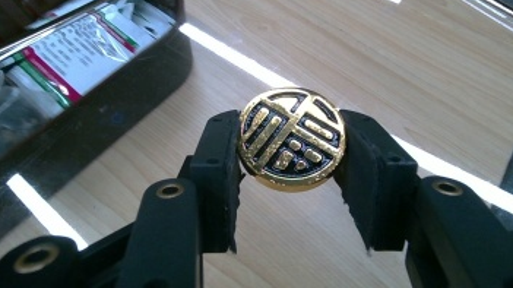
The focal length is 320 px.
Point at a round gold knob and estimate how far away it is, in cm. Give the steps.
Pixel: (293, 126)
Edge pixels: (292, 88), (292, 190)
Apparent size = 190 − 88 = 102 px
Physical size ≈ 3.2 cm
Distance = focal length × physical size / apparent size = 320 × 3.2 / 102 = 10.0 cm
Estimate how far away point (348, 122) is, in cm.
9.4
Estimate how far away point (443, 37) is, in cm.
31.7
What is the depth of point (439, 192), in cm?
6.6
